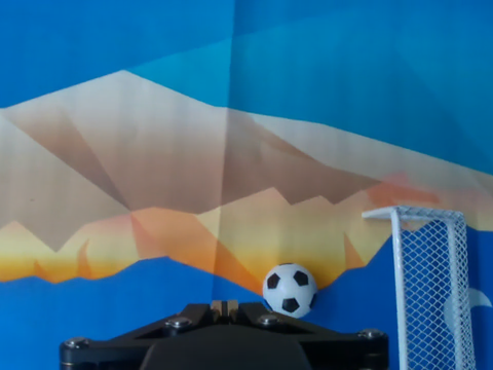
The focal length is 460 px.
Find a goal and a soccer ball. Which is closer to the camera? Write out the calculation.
Goal: pixel (430, 278), depth ~ 31.1 cm
Soccer ball: pixel (290, 289), depth ~ 27.6 cm
Comparison: 27.6 < 31.1
Closer to the camera: soccer ball
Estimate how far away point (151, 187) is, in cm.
31.2
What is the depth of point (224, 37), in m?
0.332
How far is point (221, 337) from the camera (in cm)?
10.8
